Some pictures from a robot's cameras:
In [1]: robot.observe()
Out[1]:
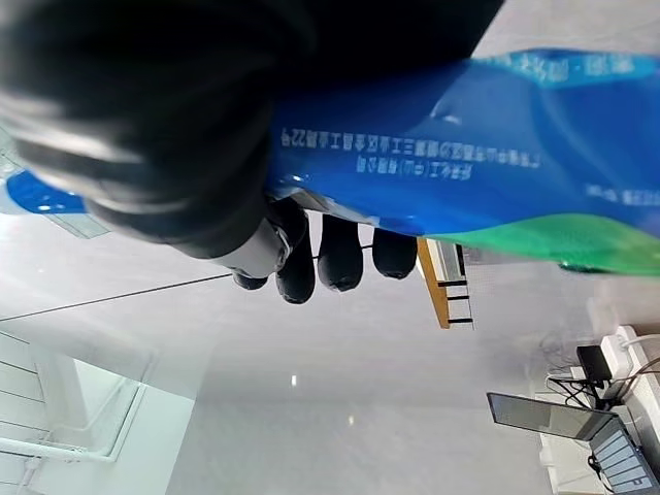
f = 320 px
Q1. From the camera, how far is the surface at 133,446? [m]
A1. 1.792 metres

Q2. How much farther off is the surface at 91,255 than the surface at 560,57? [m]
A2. 0.616 metres

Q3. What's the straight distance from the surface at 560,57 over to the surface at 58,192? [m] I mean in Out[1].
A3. 0.153 metres

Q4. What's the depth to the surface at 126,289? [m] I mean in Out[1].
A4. 0.785 metres

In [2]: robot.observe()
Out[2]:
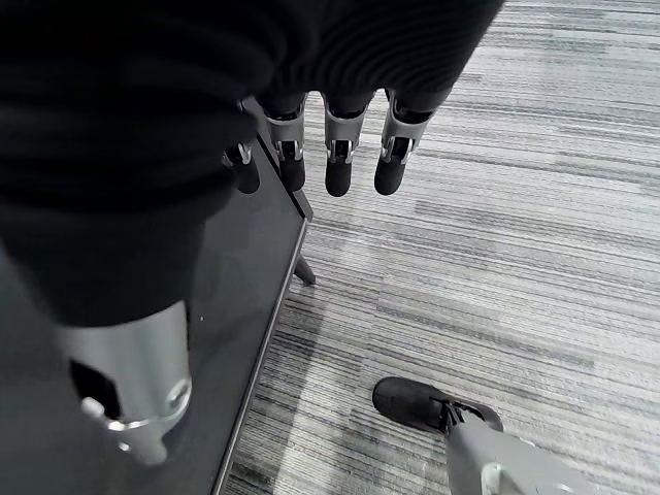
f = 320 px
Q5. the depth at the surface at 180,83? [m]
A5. 0.049 metres

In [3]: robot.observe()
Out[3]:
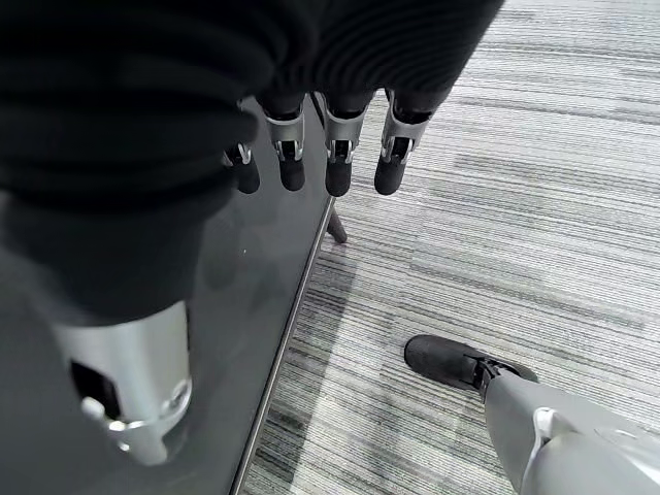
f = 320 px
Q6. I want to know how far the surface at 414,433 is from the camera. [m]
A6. 0.499 metres

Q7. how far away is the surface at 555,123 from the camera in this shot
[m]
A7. 0.556 metres

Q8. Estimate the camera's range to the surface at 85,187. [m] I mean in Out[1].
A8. 0.060 metres

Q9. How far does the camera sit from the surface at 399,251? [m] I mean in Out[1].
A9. 0.120 metres

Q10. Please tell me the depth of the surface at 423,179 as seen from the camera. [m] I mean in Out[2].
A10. 0.640 metres

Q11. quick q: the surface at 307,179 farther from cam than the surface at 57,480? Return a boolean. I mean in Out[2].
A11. True

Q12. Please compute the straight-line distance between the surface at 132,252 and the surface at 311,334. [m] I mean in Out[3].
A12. 0.537 metres

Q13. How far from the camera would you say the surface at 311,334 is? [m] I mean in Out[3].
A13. 0.579 metres

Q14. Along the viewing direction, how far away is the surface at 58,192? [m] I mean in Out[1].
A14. 0.117 metres

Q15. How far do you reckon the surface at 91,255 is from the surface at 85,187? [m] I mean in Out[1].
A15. 0.755 metres

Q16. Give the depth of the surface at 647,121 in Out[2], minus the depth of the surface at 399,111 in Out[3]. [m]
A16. 0.483 metres

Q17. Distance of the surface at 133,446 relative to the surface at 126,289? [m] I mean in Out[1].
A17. 1.483 metres

